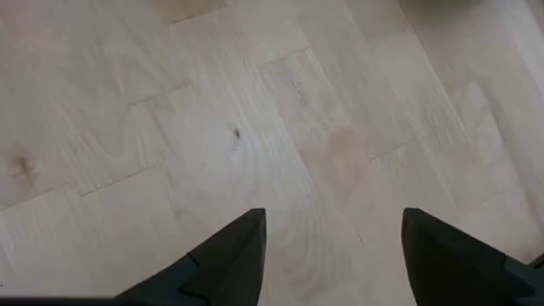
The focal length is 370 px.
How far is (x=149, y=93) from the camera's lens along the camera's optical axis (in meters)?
0.258

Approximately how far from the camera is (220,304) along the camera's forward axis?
0.067m

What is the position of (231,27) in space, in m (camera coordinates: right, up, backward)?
(-0.030, 0.093, -0.280)

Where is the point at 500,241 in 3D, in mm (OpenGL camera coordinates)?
(185, -72, -283)

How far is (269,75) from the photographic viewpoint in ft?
0.909

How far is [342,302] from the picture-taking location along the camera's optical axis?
0.825ft

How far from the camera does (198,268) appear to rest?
0.069 metres

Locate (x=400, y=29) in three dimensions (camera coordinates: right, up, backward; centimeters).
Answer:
(11.0, 10.6, -30.8)

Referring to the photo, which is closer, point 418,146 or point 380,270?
point 380,270

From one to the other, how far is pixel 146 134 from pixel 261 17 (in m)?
0.123

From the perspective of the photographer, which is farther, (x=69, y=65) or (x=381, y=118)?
(x=381, y=118)

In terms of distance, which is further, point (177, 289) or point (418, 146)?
point (418, 146)

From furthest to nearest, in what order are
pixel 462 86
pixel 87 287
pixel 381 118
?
pixel 462 86 > pixel 381 118 > pixel 87 287

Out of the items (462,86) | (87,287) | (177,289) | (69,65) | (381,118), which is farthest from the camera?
(462,86)

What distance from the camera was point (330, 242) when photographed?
259 mm

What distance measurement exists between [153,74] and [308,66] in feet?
0.369

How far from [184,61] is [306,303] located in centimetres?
18.9

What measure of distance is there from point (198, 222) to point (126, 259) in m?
0.048

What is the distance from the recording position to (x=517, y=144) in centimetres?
30.6

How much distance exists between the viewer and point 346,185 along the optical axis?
0.887 ft

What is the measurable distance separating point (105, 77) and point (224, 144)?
0.090 metres

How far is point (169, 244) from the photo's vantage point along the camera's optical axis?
240mm

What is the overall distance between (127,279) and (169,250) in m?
0.029
